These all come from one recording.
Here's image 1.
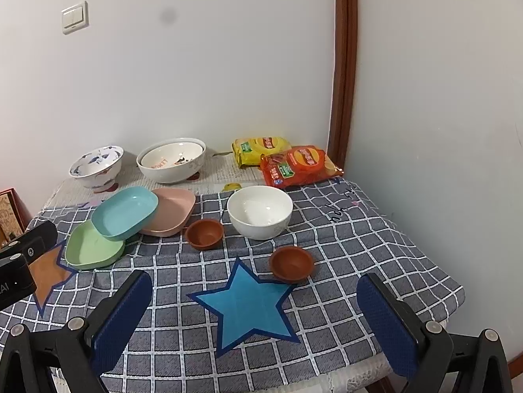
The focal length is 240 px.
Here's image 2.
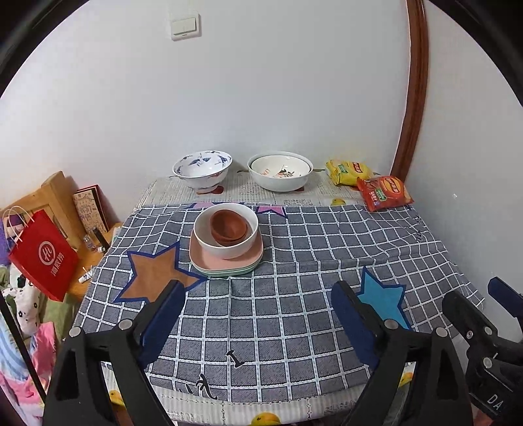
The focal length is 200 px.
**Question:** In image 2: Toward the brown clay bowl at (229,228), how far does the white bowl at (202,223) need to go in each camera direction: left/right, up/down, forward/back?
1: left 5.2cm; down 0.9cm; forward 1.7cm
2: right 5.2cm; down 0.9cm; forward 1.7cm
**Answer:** 2

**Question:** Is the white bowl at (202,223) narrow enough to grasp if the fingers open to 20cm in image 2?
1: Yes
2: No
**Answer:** 1

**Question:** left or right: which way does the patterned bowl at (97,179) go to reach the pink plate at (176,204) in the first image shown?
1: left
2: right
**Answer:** 2

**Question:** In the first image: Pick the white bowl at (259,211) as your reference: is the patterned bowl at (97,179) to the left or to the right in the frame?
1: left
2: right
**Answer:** 1

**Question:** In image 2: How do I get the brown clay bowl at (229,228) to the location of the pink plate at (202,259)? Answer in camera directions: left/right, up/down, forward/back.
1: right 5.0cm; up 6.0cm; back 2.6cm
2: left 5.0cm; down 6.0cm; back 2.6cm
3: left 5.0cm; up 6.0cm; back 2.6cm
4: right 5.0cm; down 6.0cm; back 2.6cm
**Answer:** 2

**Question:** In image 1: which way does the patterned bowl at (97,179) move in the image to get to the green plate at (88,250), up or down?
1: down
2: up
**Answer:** 1

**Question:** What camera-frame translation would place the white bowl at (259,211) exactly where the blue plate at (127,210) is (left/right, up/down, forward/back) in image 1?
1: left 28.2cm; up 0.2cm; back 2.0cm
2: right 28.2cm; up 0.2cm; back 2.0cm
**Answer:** 1

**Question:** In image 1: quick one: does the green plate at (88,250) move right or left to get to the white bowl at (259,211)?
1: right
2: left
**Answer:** 1

